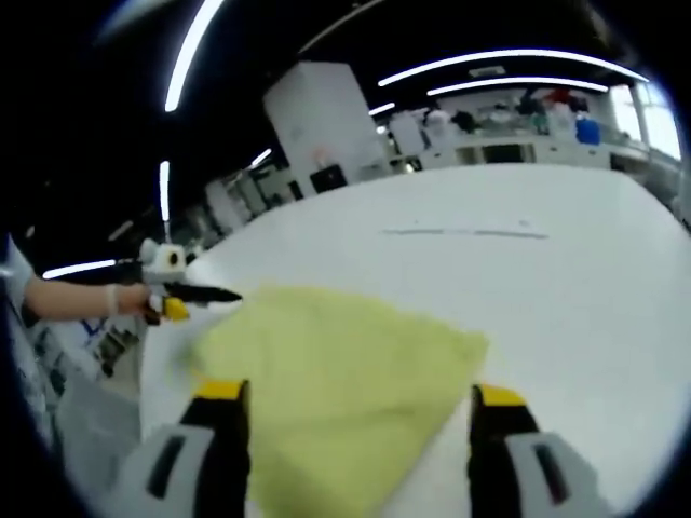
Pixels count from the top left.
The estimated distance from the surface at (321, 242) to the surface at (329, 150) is 100.3 inches.
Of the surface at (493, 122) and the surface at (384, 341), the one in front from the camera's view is the surface at (384, 341).
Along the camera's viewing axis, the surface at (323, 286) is 13.2 inches out.
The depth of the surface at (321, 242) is 20.6 inches.
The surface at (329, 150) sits 99.8 inches from the camera.
